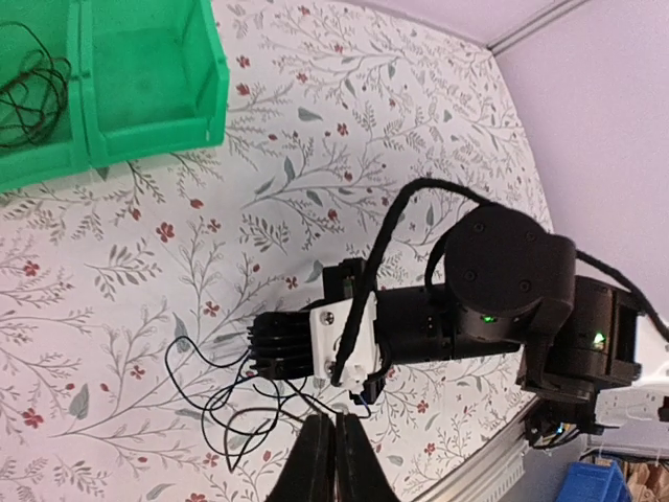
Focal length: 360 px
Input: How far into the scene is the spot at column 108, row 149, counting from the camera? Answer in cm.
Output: Maybe 24 cm.
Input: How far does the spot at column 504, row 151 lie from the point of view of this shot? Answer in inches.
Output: Roughly 24 in from the viewpoint.
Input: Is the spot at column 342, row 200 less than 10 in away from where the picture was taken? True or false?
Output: False.
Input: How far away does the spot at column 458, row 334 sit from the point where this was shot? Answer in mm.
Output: Approximately 218 mm.
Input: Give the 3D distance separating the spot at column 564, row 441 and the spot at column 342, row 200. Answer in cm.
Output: It's about 67 cm.
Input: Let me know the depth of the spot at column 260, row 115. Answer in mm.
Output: Approximately 359 mm.
